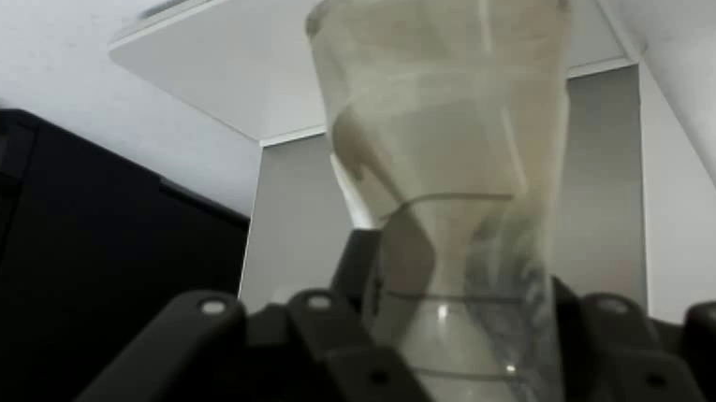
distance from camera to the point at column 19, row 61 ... 33.7 cm
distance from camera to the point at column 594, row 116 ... 25.1 cm
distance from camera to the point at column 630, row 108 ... 24.5 cm
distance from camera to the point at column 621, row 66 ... 25.3 cm
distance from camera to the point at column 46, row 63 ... 33.6 cm
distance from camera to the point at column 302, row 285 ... 30.6 cm
